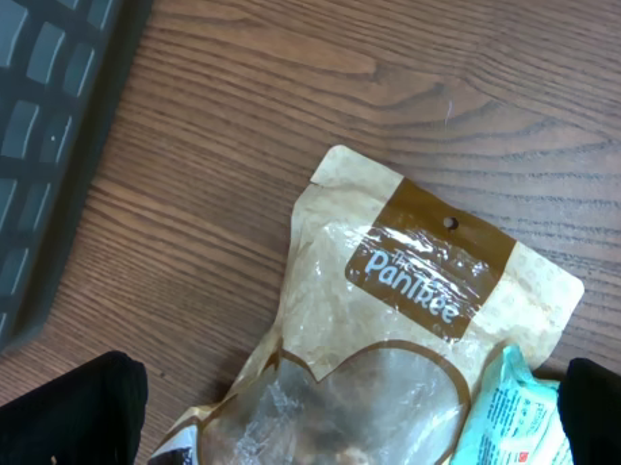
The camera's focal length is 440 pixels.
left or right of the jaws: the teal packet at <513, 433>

right

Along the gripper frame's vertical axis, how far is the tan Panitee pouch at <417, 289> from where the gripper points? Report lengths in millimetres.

57 millimetres down

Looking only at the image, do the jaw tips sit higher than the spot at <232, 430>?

yes

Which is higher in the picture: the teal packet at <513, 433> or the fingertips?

the fingertips

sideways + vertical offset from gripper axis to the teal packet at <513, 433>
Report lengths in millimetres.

78 millimetres right, then 107 millimetres down

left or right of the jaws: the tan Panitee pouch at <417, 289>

right

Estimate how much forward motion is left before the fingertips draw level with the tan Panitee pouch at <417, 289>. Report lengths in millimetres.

114 millimetres

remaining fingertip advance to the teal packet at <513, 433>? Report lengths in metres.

0.070 metres

